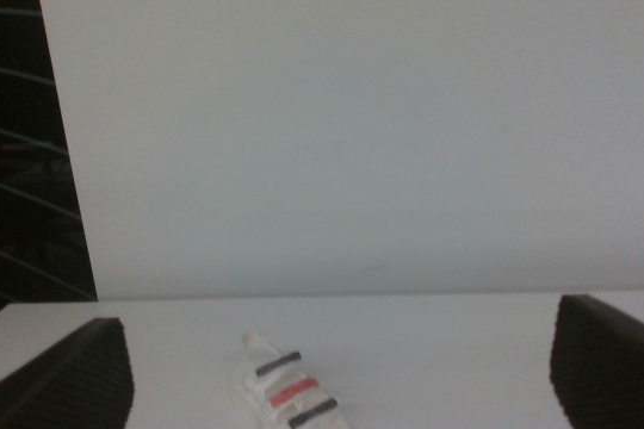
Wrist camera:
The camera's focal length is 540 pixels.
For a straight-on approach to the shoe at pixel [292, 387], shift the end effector 2.3 centimeters to the left and 18.3 centimeters down.
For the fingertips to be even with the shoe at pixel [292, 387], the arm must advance 20.8 centimeters.
